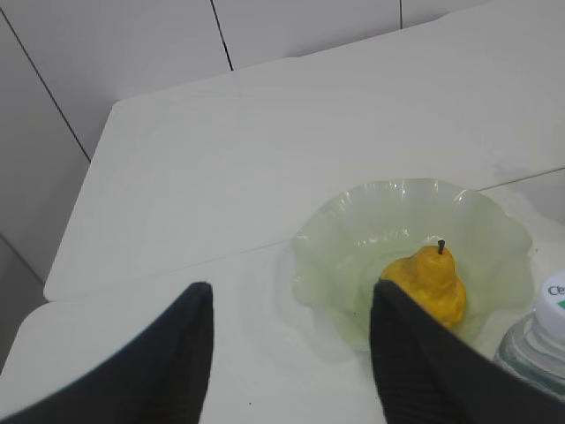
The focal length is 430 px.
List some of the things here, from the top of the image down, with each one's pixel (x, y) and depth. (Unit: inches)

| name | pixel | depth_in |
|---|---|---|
| pale green bowl | [343, 249] | 18.7 |
| yellow pear | [428, 276] | 13.8 |
| clear jar with white lid | [532, 351] | 8.9 |

